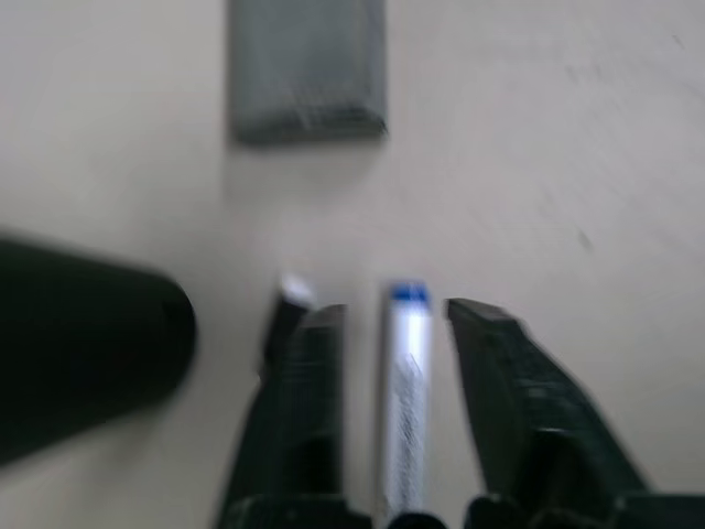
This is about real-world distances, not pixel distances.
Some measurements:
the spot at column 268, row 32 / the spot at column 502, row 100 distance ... 8.9 centimetres
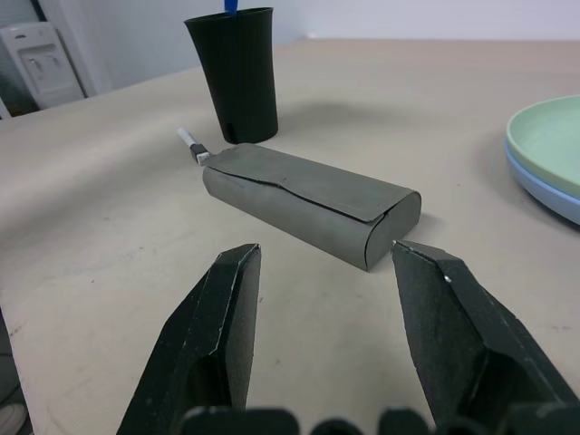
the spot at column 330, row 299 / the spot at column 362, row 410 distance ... 5.7 centimetres
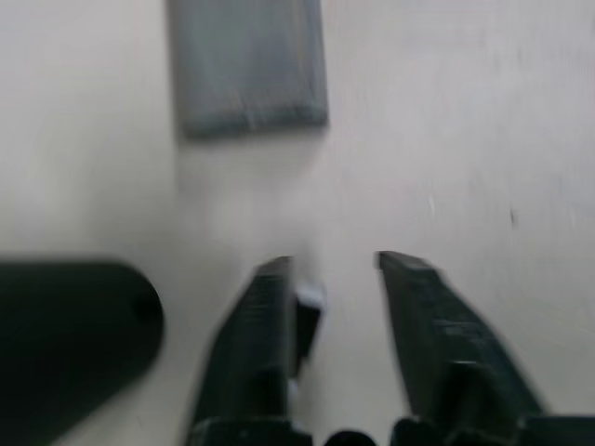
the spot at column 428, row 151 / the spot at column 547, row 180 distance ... 4.6 centimetres
